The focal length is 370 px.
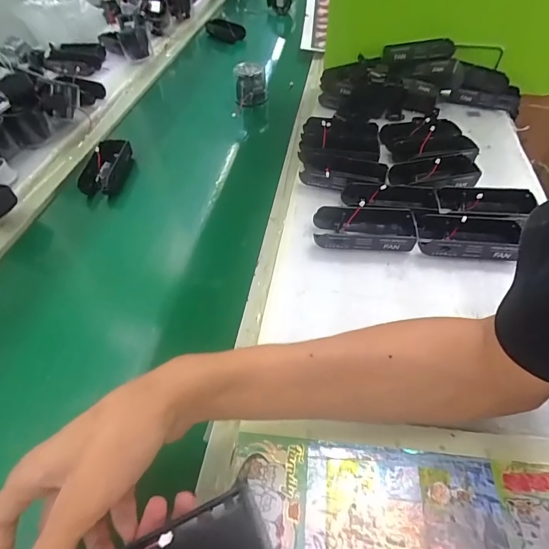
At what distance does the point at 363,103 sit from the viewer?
1.938 ft

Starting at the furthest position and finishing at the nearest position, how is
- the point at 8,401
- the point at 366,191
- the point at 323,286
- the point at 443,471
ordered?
the point at 8,401, the point at 366,191, the point at 323,286, the point at 443,471

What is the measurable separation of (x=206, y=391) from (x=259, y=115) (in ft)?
1.950

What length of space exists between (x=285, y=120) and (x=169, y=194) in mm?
742

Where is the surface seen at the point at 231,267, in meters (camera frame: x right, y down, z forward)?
(-0.131, -0.021, 1.108)

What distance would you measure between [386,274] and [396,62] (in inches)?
15.07

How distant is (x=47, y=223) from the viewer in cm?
111.5

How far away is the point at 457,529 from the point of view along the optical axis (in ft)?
0.805

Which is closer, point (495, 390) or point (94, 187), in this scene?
point (495, 390)

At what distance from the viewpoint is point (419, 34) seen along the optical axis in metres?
0.746

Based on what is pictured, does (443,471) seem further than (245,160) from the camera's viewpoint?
No

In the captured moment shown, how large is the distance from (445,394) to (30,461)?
257 mm

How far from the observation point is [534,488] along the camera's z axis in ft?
0.852

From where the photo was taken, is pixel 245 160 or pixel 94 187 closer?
pixel 94 187

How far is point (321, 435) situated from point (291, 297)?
0.160m

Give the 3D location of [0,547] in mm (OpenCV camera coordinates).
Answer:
(-156, 155, 208)

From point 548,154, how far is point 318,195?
4.576ft

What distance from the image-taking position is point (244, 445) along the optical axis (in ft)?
0.905

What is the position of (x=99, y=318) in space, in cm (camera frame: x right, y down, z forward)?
(-62.3, 15.7, 130.3)

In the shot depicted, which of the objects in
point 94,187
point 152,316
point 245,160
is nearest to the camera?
point 94,187

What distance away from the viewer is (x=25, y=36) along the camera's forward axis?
847mm

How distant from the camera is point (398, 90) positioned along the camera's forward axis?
0.559 meters

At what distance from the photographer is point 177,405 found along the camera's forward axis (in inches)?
8.36
